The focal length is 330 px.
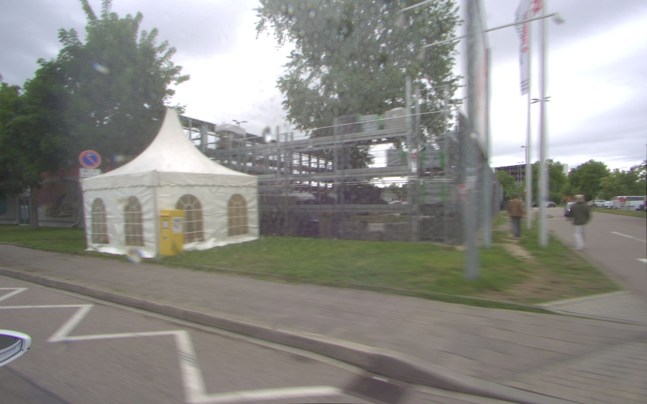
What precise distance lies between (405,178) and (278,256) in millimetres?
4796

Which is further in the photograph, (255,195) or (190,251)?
(255,195)

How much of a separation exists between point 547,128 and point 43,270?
45.5ft

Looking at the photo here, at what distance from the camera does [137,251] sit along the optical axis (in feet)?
31.4

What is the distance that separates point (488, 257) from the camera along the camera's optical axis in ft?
26.2

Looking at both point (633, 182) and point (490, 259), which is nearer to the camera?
point (490, 259)

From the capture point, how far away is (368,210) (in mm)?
11795

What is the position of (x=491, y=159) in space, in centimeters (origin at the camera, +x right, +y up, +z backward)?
(464, 129, -914)

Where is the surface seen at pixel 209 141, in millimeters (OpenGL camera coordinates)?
(-6152, 3436, -17744)

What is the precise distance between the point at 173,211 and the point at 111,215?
2896 millimetres

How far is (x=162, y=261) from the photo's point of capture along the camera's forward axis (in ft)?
28.3

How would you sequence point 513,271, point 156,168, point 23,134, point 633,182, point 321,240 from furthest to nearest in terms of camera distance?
point 633,182 → point 23,134 → point 321,240 → point 156,168 → point 513,271

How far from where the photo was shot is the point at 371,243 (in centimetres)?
1025

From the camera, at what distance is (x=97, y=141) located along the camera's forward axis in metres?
13.1

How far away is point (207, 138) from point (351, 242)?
10996 millimetres

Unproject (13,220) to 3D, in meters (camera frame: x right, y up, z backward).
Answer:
(-25.18, -0.95, -26.84)

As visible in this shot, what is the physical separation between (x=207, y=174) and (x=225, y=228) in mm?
1841

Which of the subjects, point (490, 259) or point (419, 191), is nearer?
point (490, 259)

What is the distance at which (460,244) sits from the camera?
1005 centimetres

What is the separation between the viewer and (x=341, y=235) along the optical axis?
40.2 ft

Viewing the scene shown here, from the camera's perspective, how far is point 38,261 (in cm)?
956

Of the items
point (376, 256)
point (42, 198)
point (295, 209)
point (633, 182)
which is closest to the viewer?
point (376, 256)

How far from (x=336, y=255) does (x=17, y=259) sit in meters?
9.58
